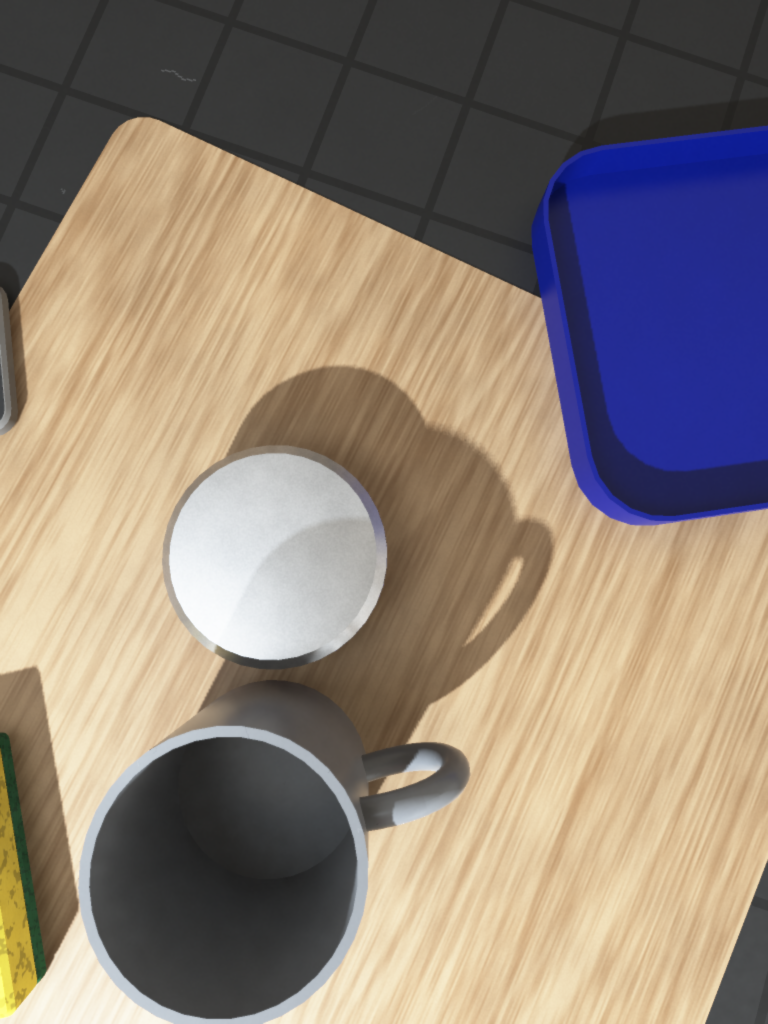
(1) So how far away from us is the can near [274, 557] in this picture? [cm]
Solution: 23.3
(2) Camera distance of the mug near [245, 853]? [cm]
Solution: 25.0
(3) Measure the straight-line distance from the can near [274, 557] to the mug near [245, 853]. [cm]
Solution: 12.2
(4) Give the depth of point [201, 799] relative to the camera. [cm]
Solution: 25.2
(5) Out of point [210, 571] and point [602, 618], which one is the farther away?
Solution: point [602, 618]
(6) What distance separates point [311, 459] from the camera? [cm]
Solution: 23.8
